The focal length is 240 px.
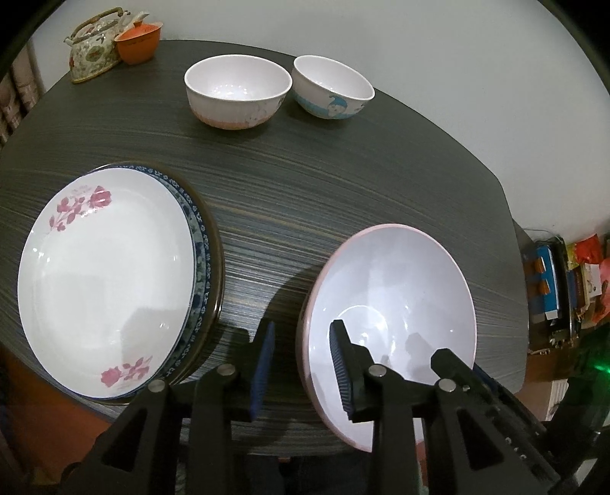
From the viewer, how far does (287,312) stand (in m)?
0.183

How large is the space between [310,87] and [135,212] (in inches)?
8.58

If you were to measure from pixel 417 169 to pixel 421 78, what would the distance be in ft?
0.765

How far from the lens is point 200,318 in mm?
139

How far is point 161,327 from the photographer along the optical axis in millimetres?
128

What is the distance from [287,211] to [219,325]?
116 millimetres

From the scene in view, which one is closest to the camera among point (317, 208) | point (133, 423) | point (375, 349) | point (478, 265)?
point (133, 423)

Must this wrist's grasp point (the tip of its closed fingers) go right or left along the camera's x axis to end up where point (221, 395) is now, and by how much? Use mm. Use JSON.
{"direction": "left", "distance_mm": 26}

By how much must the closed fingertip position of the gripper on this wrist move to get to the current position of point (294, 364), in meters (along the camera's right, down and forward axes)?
(-0.005, 0.047, 0.042)

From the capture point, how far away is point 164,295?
0.136m

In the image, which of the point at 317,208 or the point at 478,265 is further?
the point at 478,265

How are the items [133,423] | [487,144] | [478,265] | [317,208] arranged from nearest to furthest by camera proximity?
[133,423]
[317,208]
[478,265]
[487,144]

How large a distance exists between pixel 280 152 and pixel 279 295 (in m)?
0.150

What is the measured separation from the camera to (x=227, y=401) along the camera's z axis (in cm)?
6.6

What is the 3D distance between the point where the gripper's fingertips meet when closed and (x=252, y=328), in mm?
57

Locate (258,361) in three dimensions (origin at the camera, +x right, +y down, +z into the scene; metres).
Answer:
(-0.017, 0.039, 0.085)

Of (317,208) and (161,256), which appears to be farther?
(317,208)

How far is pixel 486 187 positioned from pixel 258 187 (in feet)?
1.735

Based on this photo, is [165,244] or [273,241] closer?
[165,244]

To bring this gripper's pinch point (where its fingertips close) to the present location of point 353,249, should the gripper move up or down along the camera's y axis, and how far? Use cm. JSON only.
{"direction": "up", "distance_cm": 4.2}

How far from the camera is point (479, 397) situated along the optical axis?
8.5 cm

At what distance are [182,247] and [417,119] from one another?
1.601 feet

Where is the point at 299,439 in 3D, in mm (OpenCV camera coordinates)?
(-2, 147, 153)

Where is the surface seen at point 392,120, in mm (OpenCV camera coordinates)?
(157, -244, 332)

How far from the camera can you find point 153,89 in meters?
0.206

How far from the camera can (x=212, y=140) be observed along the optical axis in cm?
20.9

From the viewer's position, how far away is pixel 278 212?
0.680 ft
